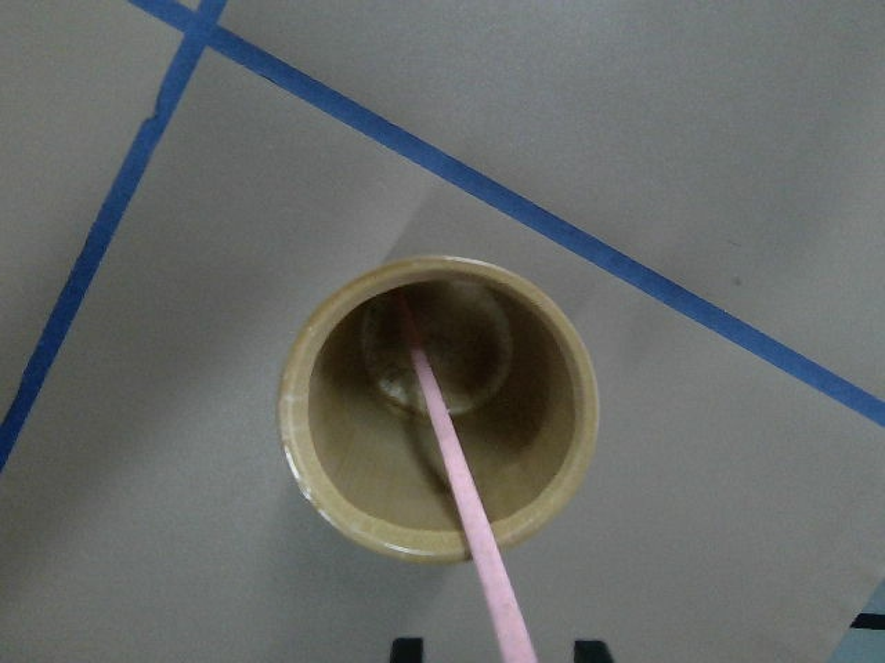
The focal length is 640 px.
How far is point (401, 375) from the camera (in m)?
0.279
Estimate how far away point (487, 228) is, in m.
0.285
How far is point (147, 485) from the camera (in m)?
0.302
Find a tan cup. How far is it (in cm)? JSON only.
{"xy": [508, 355], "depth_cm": 28.5}
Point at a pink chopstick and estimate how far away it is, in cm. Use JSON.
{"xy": [512, 631], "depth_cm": 13.6}
